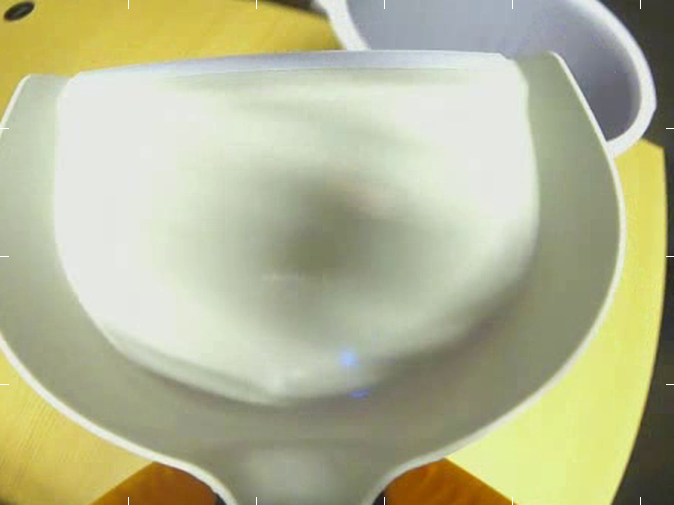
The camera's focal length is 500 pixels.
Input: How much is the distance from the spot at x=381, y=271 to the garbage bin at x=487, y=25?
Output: ~0.333 m
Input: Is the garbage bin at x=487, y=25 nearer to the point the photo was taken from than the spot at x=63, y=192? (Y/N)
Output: N
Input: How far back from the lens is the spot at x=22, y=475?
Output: ~0.334 m
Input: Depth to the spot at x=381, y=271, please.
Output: ~0.170 m
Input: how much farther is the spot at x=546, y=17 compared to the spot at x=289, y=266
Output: ~0.170 m
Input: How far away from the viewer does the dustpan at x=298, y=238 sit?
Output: ~0.172 m
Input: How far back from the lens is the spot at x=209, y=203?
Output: ~0.171 m
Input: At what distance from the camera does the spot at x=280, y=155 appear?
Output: ~0.171 m
